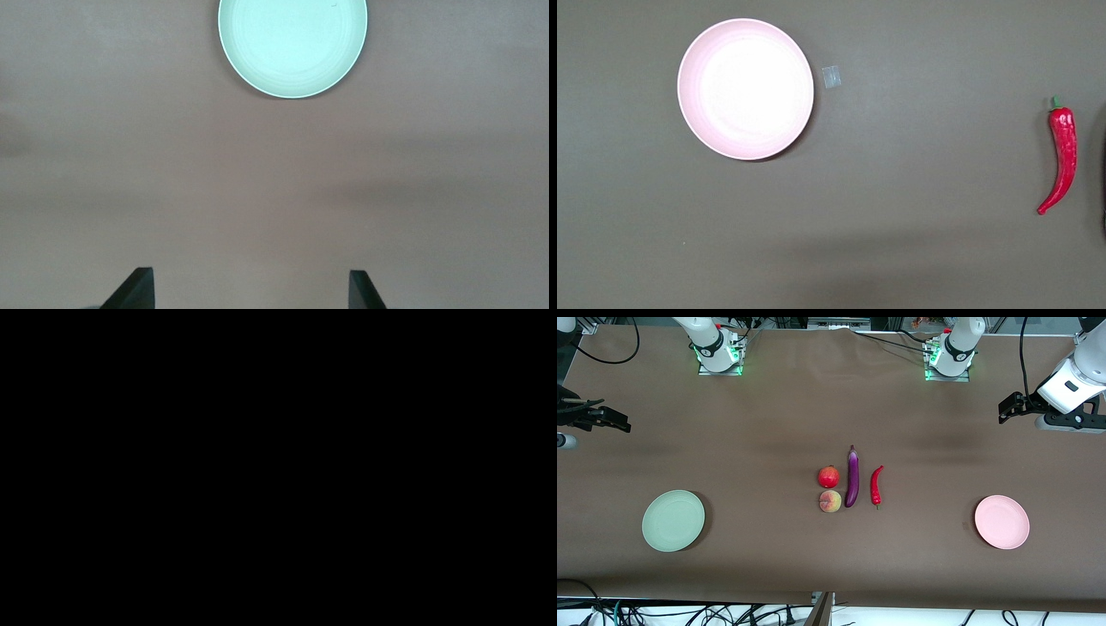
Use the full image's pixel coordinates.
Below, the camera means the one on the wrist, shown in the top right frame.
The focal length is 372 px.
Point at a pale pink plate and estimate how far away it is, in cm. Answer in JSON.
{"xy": [746, 88], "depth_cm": 54.5}
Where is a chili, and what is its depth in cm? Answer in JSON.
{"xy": [1061, 159], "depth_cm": 54.8}
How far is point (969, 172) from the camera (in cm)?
56.3
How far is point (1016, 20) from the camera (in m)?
0.532
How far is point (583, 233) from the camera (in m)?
0.586
